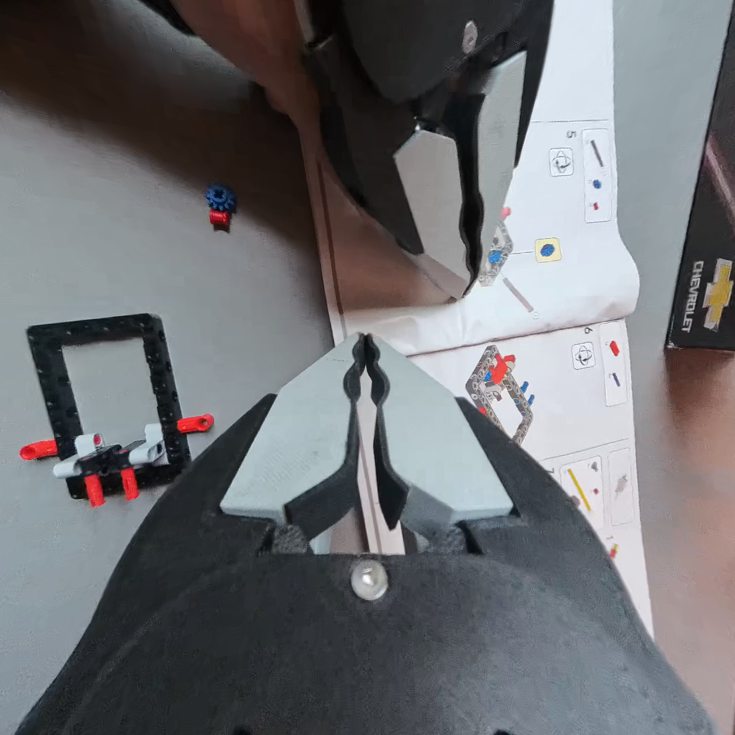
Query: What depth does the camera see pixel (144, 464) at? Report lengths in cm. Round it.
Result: About 17 cm from the camera.
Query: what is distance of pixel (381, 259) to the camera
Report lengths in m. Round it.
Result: Looks like 0.18 m.
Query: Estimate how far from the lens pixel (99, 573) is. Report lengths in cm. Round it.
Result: Approximately 17 cm.
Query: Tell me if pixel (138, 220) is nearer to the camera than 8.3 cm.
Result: no
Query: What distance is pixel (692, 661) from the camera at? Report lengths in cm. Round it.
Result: That's 25 cm.
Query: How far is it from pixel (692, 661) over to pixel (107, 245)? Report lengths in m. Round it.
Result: roughly 0.50 m
